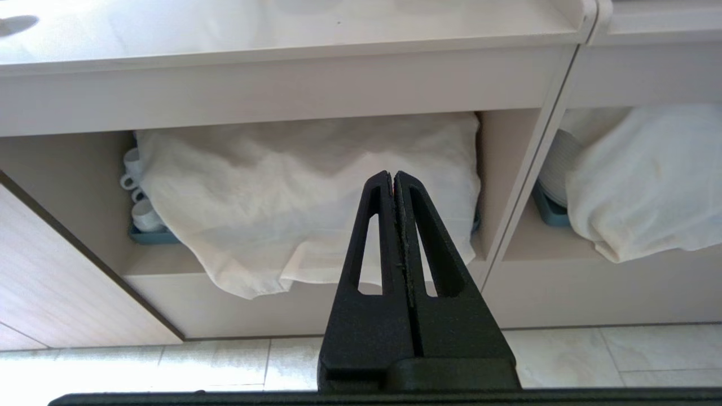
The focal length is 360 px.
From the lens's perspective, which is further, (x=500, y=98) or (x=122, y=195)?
(x=122, y=195)

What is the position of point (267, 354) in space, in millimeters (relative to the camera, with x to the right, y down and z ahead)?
(-278, 442, 1062)

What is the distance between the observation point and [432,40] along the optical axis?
410mm

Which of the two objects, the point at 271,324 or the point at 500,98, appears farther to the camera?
the point at 271,324

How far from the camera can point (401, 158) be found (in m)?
0.70

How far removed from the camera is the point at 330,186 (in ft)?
2.36

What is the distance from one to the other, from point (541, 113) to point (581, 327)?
84.8 cm

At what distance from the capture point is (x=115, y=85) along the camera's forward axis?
1.457ft

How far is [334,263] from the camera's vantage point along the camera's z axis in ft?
2.53

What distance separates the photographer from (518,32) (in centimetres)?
41.0

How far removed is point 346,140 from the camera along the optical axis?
2.413 ft

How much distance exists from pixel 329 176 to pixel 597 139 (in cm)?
50.0

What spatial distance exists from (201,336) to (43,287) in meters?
0.41

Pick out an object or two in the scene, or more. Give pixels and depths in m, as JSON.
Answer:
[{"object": "draped white cloth", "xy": [294, 192], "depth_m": 0.733}]

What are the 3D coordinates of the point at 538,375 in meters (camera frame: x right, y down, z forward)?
(0.480, 0.477, 1.001)

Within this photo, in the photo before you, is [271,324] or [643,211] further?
[271,324]

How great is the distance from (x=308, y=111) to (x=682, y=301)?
1.07 m

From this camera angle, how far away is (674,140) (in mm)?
655
